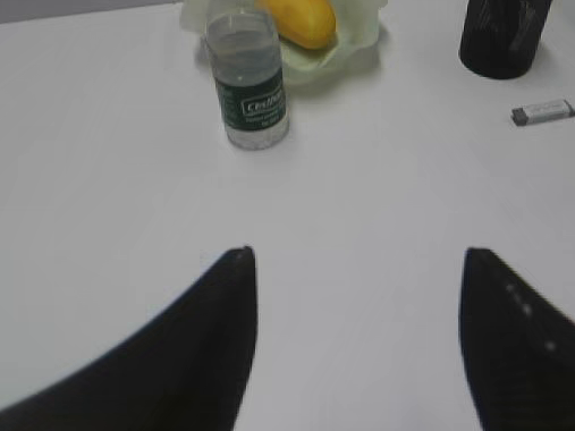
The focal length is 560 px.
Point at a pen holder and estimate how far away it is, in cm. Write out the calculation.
Position in the image: (507, 14)
Opposite edges: (469, 1), (542, 26)
Apparent size = √((542 − 469)² + (26 − 1)²) = 77 px
Physical size ≈ 7.4 cm
Depth = focal length × physical size ÷ apparent size = 560 × 7.4 ÷ 77 = 53.8 cm
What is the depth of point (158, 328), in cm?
8.5
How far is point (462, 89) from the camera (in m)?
0.568
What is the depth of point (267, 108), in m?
0.477
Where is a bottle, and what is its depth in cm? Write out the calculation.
Position in the image: (243, 39)
Opposite edges: (209, 56), (278, 40)
Apparent size = √((278 − 209)² + (56 − 40)²) = 71 px
Physical size ≈ 5.6 cm
Depth = focal length × physical size ÷ apparent size = 560 × 5.6 ÷ 71 = 44.2 cm
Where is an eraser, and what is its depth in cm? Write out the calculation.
Position in the image: (552, 110)
Opposite edges: (512, 118), (572, 107)
Apparent size = √((572 − 512)² + (118 − 107)²) = 61 px
Physical size ≈ 6.0 cm
Depth = focal length × physical size ÷ apparent size = 560 × 6.0 ÷ 61 = 55.1 cm
